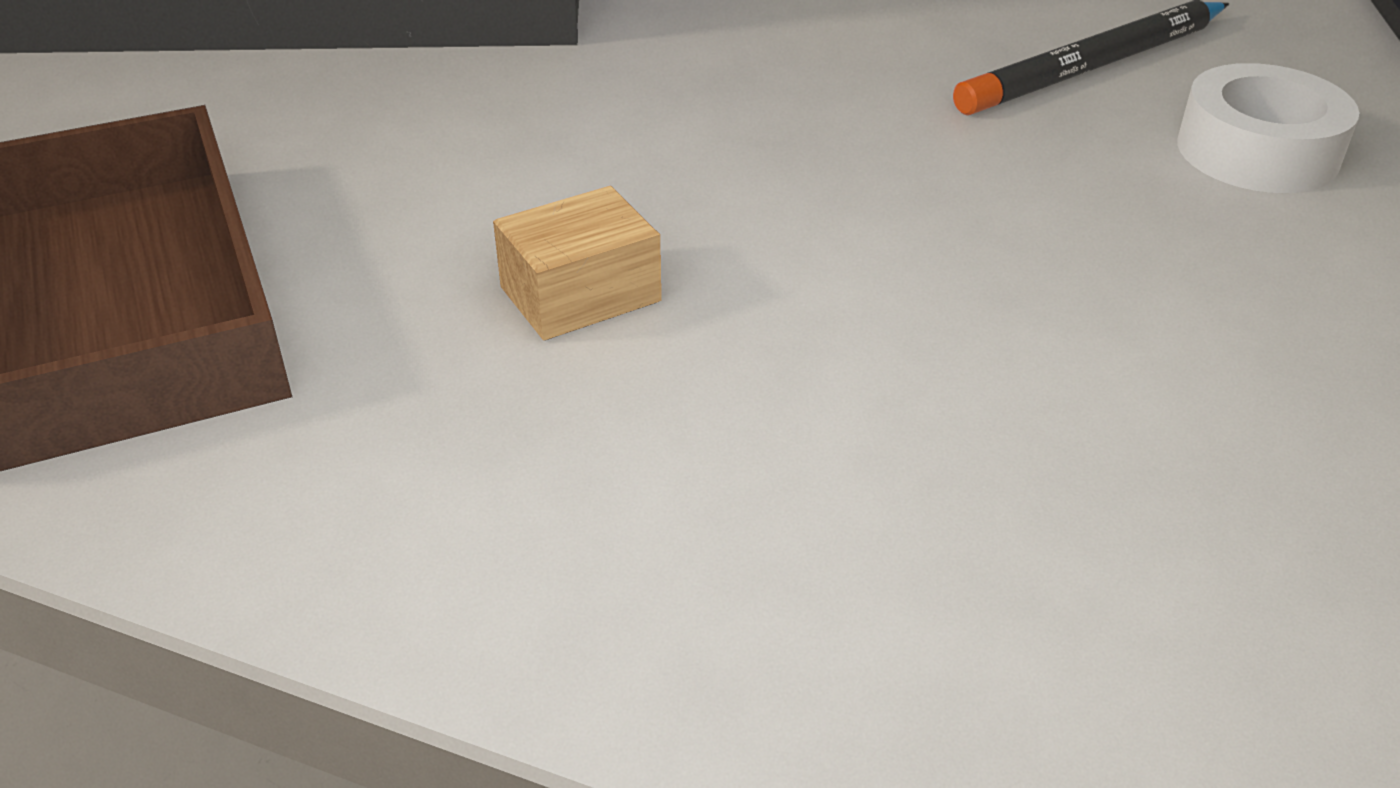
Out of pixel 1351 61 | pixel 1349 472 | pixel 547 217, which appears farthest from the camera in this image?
pixel 1351 61

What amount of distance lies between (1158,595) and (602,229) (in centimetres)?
16.6

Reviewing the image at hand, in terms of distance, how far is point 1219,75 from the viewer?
0.43 metres

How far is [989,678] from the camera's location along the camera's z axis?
0.870 ft

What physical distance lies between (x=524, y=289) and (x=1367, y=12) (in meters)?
0.37

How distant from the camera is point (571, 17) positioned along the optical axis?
477mm

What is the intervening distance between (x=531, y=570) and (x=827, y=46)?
27.3cm

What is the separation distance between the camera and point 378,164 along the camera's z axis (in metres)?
0.42

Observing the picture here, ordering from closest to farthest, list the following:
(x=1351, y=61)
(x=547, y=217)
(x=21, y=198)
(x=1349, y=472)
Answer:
1. (x=1349, y=472)
2. (x=547, y=217)
3. (x=21, y=198)
4. (x=1351, y=61)

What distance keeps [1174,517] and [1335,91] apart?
0.20 meters

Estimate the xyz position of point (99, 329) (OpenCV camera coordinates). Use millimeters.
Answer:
(-160, -17, 347)

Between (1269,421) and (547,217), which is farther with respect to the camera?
(547,217)

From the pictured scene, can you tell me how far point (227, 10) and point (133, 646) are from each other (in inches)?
10.89

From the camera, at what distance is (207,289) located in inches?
14.21

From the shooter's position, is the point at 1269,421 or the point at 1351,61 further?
the point at 1351,61

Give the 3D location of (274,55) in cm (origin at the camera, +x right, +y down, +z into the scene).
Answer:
(-15.6, -12.4, 47.7)

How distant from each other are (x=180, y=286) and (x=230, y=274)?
0.045 ft

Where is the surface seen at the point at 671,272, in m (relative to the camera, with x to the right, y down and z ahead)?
(-0.008, -0.035, 0.373)

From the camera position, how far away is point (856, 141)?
431mm

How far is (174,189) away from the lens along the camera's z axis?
40.1 centimetres

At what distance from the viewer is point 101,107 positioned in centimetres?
44.6

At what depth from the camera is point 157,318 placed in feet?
1.15
